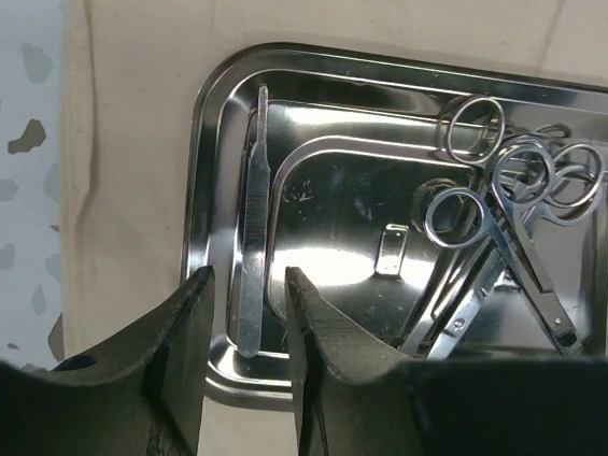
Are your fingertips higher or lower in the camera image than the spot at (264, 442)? In the camera image, the fingertips appear higher than the spot at (264, 442).
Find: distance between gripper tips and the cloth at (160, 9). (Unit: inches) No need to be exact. I estimate 4 in.
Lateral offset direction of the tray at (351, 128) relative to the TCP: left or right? Right for the tray at (351, 128).
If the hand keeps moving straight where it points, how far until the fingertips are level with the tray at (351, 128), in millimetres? Approx. 60 mm.
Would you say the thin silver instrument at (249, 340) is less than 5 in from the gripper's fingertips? yes
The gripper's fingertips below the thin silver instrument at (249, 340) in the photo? No.
